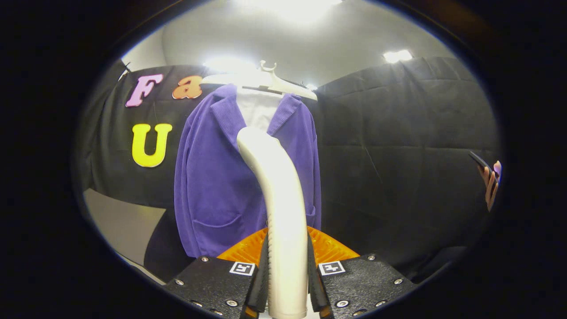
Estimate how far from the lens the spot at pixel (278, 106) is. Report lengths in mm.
363 millimeters
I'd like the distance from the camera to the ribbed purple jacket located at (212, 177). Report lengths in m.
0.296 meters
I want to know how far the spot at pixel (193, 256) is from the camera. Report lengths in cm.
28.6 centimeters
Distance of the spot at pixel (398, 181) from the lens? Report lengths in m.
0.501 meters
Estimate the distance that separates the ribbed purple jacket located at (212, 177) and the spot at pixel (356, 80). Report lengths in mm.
997 millimeters
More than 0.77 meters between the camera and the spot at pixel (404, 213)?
no
